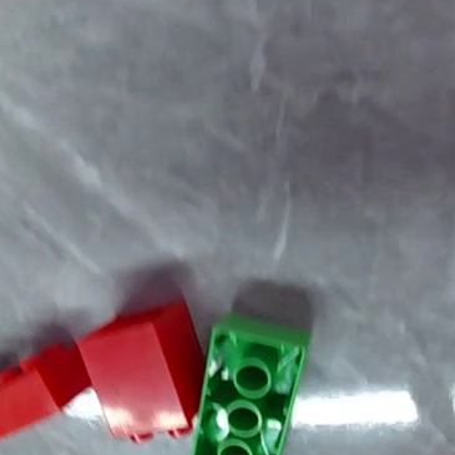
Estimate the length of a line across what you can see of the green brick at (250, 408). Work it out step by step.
Physical size ≈ 3.1 cm
Edge pixels: (202, 398), (291, 417)
Size in the image = √((291 − 202)² + (417 − 398)²) = 91 px
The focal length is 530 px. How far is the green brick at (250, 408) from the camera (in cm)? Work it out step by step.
Depth = focal length × physical size ÷ size in the image = 530 × 3.1 ÷ 91 = 18.1 cm
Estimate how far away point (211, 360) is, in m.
0.173
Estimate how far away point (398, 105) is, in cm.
16.6
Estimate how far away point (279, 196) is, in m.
0.182
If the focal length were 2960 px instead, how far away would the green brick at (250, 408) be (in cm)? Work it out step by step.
Depth = focal length × physical size ÷ size in the image = 2960 × 3.1 ÷ 91 = 100.8 cm
